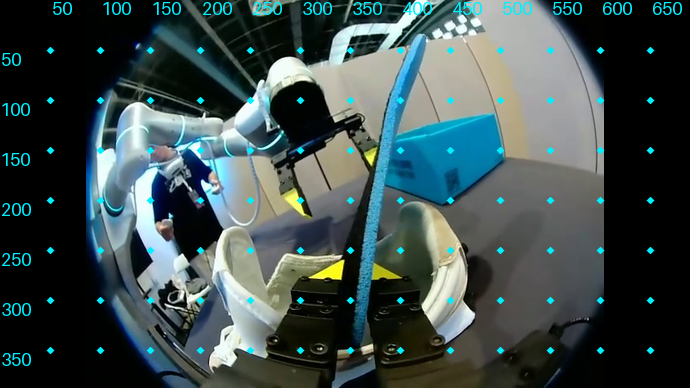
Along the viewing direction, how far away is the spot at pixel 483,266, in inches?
~5.9 inches

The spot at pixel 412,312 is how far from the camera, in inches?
~2.5 inches

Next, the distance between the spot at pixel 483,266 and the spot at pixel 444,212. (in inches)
~6.0 inches

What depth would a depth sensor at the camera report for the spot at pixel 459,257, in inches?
~3.4 inches

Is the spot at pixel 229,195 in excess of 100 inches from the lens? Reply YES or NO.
NO

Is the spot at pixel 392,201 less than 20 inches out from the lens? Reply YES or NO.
YES

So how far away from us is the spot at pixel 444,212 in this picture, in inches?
~11.4 inches

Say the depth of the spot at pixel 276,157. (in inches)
~8.2 inches

